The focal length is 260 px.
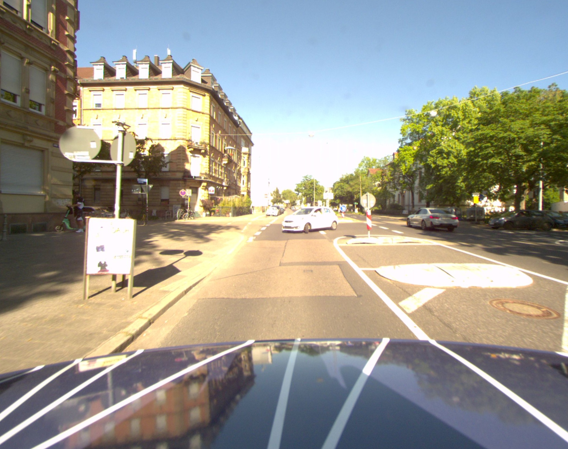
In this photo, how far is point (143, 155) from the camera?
86.4ft

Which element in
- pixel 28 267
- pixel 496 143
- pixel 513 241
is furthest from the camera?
pixel 496 143

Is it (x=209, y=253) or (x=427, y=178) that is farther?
(x=427, y=178)

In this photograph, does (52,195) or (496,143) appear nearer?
(52,195)

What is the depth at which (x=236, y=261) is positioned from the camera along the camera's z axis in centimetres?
844

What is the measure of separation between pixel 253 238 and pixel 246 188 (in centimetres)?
3832

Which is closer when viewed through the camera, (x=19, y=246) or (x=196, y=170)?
(x=19, y=246)

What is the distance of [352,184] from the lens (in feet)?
221

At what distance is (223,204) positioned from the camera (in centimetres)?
3267

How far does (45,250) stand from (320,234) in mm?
11469

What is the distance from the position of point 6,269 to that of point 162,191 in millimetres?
26500

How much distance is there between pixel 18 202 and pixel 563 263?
19560mm

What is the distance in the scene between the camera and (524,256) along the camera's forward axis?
8.48 metres

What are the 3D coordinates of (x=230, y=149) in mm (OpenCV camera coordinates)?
(-8598, -12248, 42342)

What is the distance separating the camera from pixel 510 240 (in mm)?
12881

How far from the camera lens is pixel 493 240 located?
12.6 metres

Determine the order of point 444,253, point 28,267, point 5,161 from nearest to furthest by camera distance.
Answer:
point 28,267 < point 444,253 < point 5,161

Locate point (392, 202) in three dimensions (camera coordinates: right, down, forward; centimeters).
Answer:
(2470, -500, 5786)

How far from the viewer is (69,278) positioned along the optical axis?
579 cm

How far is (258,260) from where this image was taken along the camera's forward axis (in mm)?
8387

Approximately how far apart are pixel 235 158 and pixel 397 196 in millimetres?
42473

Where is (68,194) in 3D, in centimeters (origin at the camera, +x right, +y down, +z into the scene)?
(-1036, -148, 1312)

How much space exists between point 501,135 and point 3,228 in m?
30.5
